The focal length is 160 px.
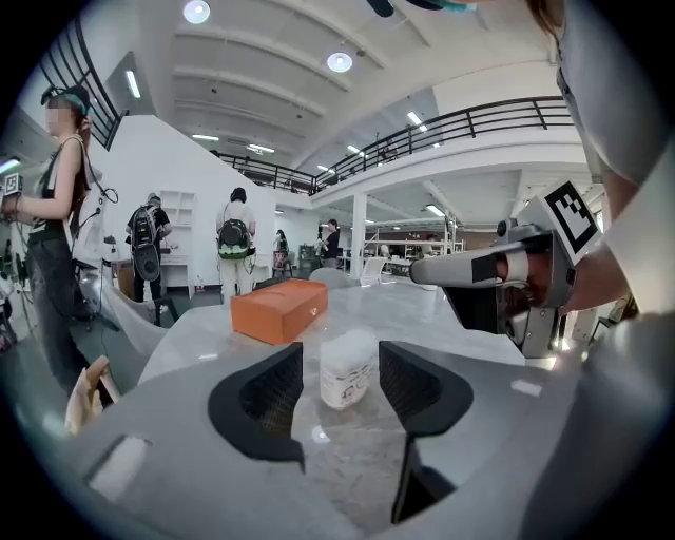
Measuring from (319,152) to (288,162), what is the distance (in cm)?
265.3

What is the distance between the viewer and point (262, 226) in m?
3.21

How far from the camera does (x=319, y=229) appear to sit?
6811mm

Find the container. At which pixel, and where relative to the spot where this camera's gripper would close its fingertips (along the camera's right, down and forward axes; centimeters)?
(345, 367), offset (-0.2, 5.8, 4.6)

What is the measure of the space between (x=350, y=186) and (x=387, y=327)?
13.397 ft

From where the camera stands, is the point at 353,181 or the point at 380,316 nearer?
the point at 380,316

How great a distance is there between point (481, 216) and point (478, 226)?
986mm

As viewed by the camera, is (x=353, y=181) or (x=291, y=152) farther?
(x=291, y=152)

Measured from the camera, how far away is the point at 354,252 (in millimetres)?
3799

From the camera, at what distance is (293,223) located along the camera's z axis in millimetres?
6079

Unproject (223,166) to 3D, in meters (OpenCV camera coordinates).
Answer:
(-2.310, -1.965, 2.425)

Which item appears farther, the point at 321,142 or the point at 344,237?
the point at 344,237

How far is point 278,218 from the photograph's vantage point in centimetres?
567.7

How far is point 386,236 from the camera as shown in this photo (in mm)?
6542

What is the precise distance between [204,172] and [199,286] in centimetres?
219.1

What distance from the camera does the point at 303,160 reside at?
609.2 cm

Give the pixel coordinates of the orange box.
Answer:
(277, 309)

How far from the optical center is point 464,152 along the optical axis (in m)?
1.81

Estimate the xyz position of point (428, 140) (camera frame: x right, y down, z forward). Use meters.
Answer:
(1.885, -2.656, 2.615)
